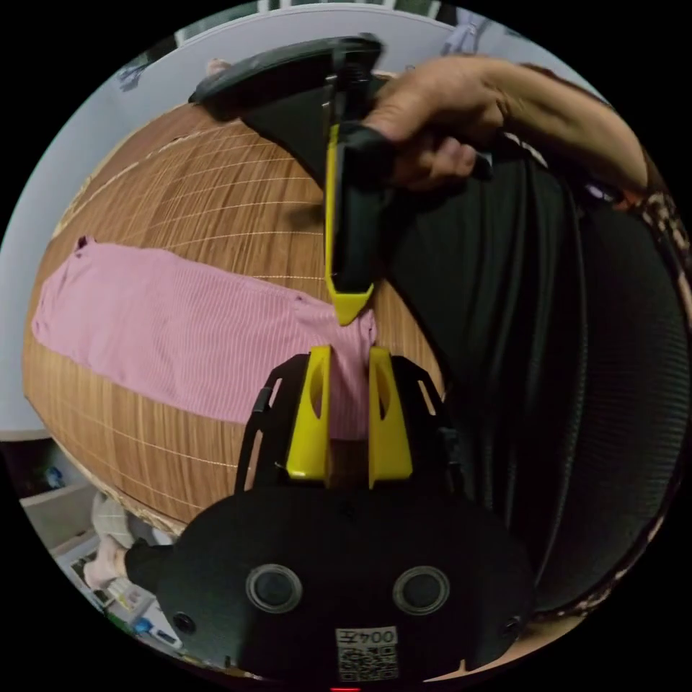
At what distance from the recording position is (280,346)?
0.856 feet

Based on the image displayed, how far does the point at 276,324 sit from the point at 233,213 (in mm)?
239

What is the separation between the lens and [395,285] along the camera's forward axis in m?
0.303

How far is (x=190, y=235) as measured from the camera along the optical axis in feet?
0.885

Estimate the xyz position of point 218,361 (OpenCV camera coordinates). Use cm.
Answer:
(-17.7, 1.1, 24.6)

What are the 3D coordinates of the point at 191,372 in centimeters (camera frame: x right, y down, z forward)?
(-22.3, 2.7, 23.9)

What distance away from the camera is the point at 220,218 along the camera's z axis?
0.279m

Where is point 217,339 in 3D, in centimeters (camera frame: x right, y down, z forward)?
(-18.2, -1.9, 24.9)

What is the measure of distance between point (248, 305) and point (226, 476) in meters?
0.252

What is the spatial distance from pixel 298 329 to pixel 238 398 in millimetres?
124

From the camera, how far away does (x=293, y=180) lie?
0.989 feet

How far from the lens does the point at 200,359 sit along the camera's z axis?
24.2 cm

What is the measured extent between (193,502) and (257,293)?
1.159ft

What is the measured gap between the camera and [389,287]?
1.005 ft

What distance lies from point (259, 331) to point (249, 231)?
0.591 ft

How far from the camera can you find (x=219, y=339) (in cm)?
25.0

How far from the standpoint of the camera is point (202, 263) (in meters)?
0.267

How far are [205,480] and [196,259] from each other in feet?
1.169
